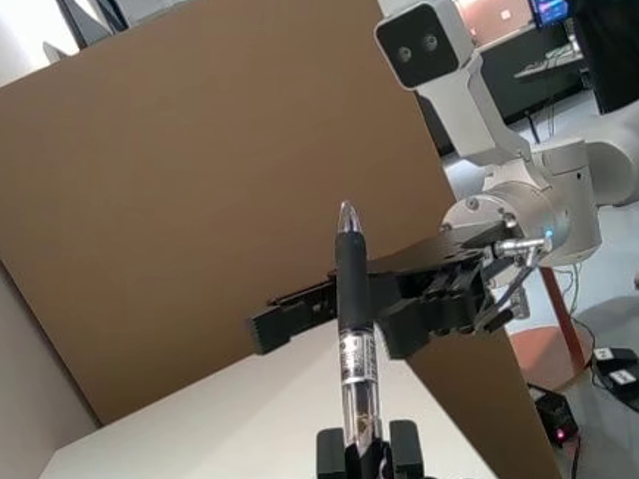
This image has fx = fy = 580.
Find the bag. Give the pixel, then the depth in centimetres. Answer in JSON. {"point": null, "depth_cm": null}
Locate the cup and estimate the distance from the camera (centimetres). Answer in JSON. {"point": null, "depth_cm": null}
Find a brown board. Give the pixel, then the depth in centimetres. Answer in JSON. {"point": [196, 200], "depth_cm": 92.6}
